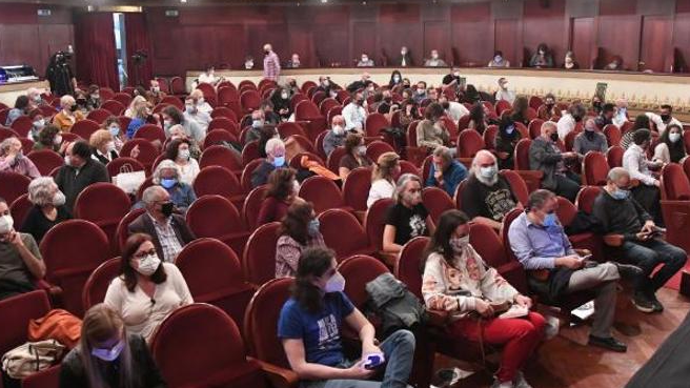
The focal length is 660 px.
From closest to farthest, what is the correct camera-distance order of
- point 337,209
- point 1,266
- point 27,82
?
point 1,266 < point 337,209 < point 27,82

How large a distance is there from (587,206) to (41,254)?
4423 mm

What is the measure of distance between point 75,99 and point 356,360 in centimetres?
898

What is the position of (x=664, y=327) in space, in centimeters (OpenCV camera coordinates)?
(241, 101, 504)

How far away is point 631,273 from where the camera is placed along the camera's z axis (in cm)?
488

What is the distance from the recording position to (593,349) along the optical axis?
184 inches

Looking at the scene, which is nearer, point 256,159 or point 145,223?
point 145,223

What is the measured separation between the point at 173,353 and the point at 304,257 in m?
0.79

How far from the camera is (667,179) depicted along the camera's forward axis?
6.77 meters

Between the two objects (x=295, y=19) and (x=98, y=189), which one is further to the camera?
(x=295, y=19)

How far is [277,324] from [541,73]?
13.7m

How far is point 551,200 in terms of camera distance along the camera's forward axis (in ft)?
14.9

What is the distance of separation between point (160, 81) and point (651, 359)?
679 inches

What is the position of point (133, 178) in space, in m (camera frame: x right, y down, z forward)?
(-1.95, -0.15, 6.03)

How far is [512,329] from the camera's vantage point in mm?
3847

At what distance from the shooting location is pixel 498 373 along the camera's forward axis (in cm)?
397

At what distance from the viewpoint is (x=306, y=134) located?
10327mm

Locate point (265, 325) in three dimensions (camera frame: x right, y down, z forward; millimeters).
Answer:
(-420, 694, 3486)

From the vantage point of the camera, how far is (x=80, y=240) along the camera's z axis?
14.9ft

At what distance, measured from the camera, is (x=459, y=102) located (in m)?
12.0

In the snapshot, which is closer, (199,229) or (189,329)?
(189,329)

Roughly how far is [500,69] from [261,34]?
7271 millimetres

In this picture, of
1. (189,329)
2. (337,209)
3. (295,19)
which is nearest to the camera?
(189,329)
